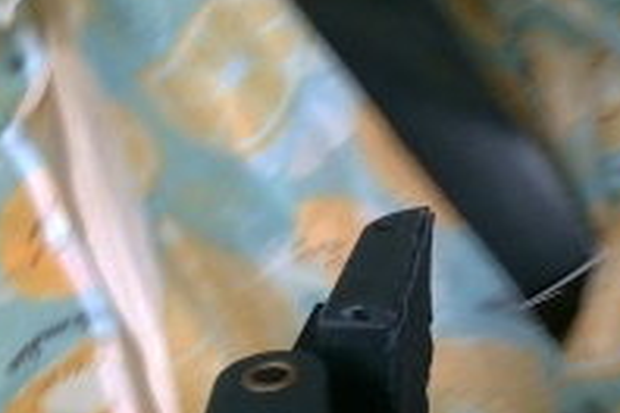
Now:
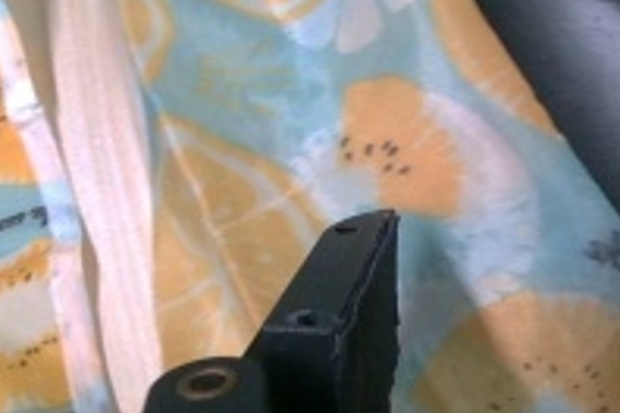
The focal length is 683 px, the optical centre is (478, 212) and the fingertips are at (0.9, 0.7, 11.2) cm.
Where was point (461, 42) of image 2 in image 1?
[385, 166]
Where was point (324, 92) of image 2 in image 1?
[281, 206]
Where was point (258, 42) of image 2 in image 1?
[227, 170]
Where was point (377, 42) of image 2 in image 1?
[320, 170]
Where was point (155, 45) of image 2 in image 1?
[151, 168]
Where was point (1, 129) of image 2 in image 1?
[42, 256]
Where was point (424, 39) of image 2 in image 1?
[357, 166]
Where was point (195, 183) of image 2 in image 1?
[191, 264]
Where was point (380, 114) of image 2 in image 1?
[326, 220]
